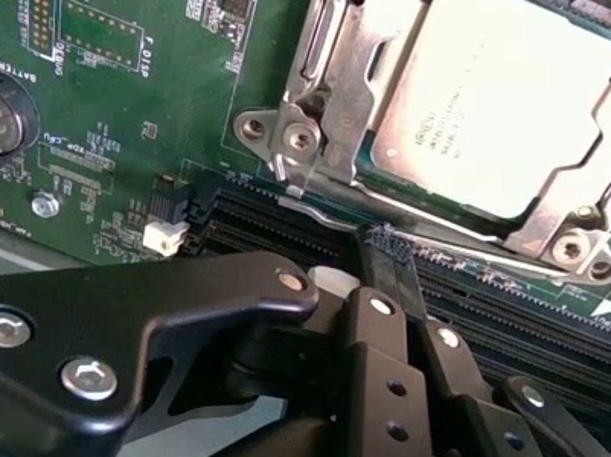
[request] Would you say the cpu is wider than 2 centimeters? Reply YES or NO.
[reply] YES
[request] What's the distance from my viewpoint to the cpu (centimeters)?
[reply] 12.3 centimeters
